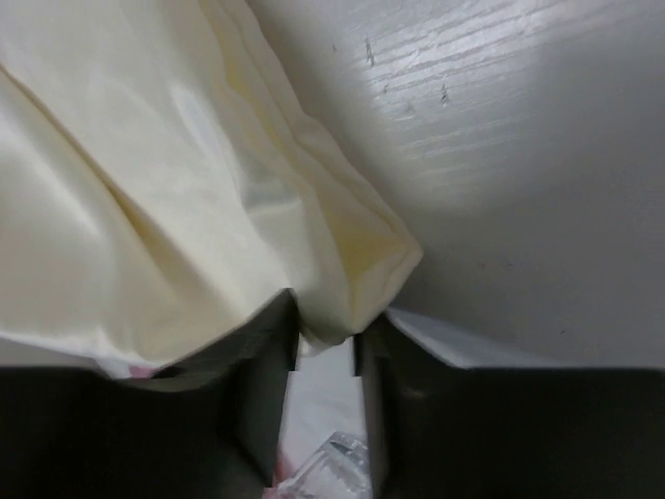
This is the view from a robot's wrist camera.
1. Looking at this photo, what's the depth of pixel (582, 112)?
81mm
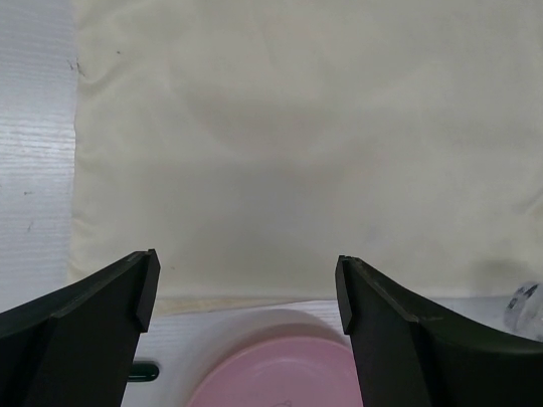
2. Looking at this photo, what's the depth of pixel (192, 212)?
314mm
